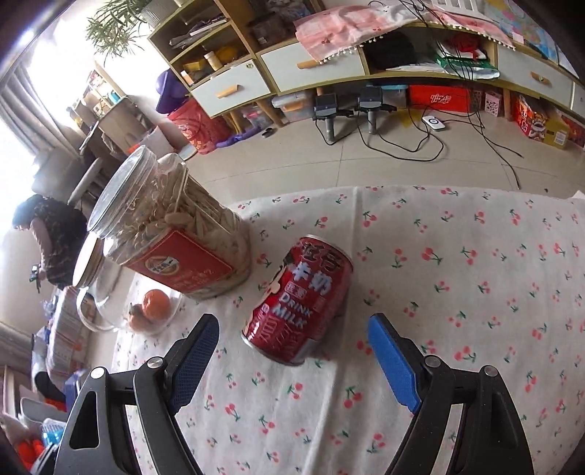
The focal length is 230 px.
Find the distance between the seed jar and the camera. 0.144 metres
How far is the red milk can from where the picture was taken? 0.135 metres
